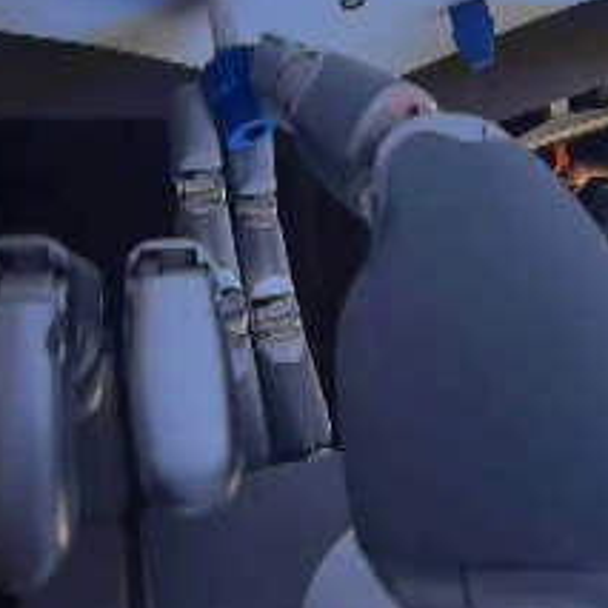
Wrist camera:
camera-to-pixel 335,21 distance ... 137 mm
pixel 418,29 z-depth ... 160 mm
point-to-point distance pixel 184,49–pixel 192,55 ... 6 mm
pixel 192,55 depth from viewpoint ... 129 mm
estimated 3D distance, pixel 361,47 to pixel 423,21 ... 32 mm
